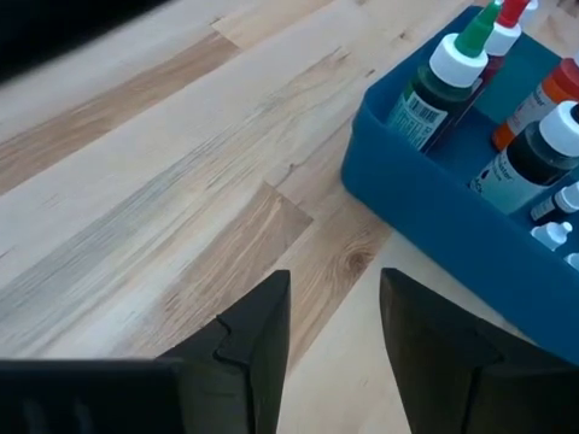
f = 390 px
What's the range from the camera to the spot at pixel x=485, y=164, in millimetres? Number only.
315
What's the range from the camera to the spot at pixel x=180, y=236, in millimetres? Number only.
224
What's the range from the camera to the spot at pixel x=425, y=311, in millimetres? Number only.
77
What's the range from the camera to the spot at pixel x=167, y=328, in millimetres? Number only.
197
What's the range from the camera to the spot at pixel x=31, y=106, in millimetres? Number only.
245
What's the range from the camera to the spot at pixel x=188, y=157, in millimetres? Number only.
252
